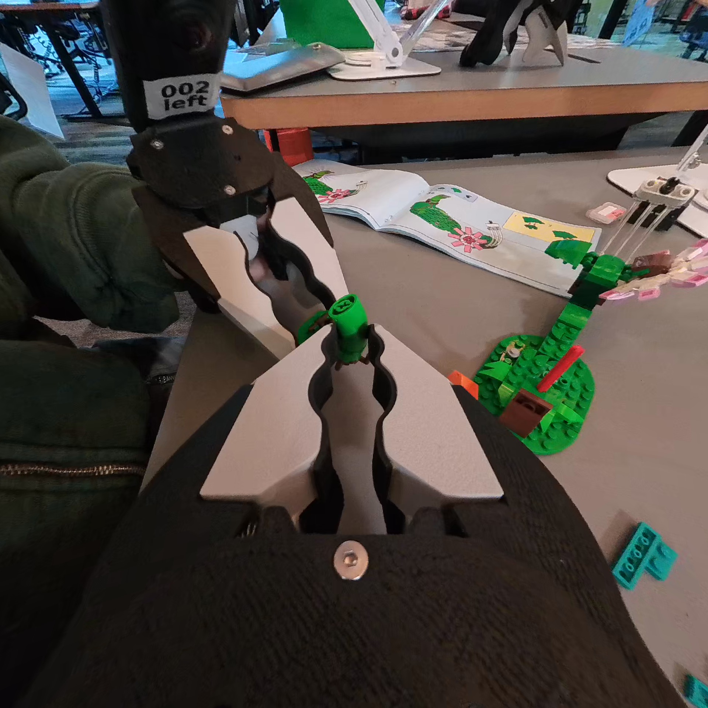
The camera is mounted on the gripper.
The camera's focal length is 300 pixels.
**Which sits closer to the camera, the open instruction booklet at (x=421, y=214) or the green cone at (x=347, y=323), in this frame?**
green cone

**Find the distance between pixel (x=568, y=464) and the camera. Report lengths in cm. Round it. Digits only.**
16

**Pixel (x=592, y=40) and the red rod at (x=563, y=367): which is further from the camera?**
pixel (x=592, y=40)

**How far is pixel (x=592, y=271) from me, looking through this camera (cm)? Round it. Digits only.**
20

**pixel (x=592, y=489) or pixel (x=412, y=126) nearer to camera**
pixel (x=592, y=489)

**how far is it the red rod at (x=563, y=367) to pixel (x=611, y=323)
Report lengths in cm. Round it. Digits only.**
14

